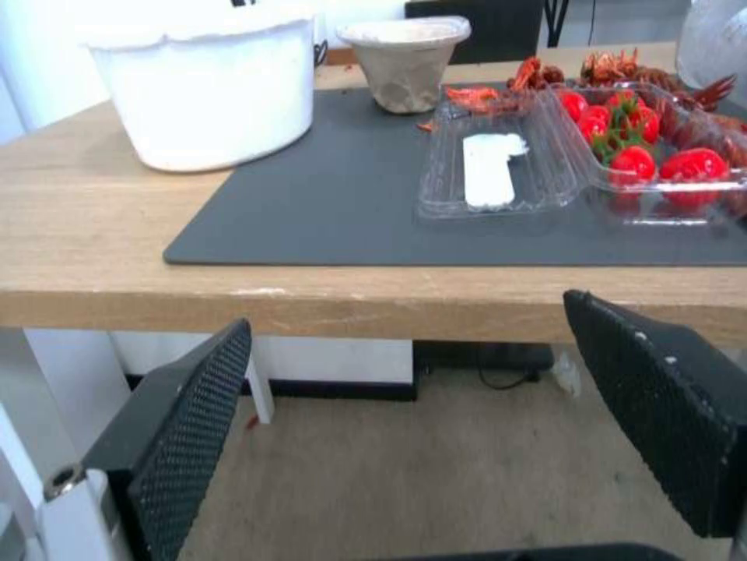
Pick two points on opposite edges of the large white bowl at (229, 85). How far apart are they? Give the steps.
Real span ≈ 18.6 cm
Opposite edges: (113, 101), (314, 75)
Span in the image = √((314 − 113)² + (101 − 75)²) = 203 px
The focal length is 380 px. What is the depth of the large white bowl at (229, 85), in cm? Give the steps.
Depth = focal length × real span / span in the image = 380 × 18.6 / 203 = 34.8 cm
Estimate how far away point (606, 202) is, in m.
0.236
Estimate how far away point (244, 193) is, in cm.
31.5
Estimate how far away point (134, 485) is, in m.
0.066
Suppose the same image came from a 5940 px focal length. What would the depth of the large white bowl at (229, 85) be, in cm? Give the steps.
Depth = focal length × real span / span in the image = 5940 × 18.6 / 203 = 544.3 cm
